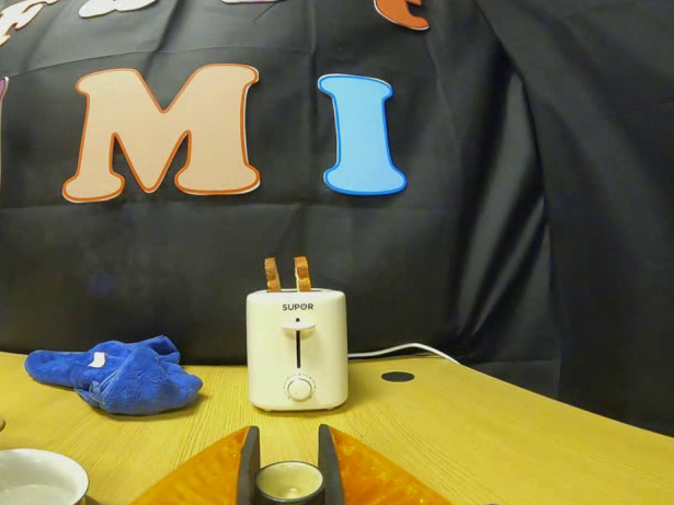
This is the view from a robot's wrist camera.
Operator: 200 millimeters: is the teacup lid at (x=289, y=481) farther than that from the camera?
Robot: No
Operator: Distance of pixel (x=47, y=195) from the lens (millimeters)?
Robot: About 511 millimeters
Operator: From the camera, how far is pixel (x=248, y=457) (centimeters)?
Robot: About 10.4 centimeters
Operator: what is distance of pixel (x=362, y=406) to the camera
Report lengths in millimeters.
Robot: About 434 millimeters
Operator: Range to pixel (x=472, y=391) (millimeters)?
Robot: About 467 millimeters
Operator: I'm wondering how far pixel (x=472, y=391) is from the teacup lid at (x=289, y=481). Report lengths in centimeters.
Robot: About 45.6 centimeters
